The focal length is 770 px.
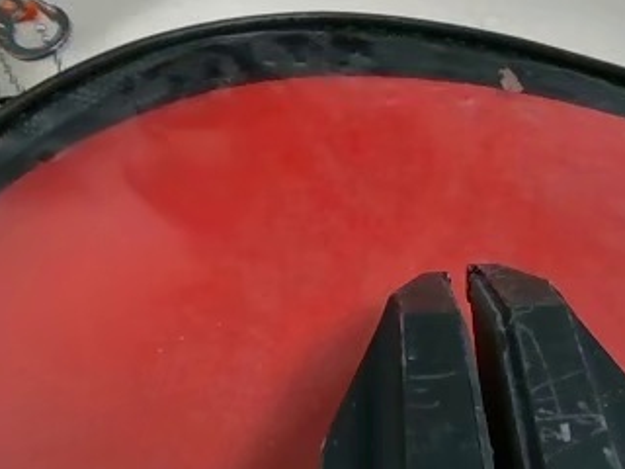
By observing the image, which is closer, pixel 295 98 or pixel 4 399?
pixel 4 399

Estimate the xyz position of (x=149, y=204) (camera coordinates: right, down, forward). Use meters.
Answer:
(-0.028, -0.005, 0.135)

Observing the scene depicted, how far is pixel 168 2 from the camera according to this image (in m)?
0.211

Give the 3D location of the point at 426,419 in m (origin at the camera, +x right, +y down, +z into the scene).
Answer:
(0.010, 0.016, 0.066)

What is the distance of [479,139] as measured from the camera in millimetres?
144

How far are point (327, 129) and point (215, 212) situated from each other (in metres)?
0.029

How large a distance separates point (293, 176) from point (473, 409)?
79 mm

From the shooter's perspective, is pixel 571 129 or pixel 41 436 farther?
pixel 571 129

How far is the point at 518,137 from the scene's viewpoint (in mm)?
144

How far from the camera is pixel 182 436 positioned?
10.4 centimetres

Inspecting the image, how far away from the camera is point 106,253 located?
12.7 cm

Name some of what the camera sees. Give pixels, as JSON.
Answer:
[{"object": "chain", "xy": [6, 28]}]

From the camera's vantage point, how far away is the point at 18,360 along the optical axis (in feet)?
0.372

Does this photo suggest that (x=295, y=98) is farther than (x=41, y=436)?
Yes

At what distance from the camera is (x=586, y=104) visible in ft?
0.498

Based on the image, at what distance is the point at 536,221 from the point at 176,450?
70mm

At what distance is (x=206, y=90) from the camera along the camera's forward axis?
157 mm
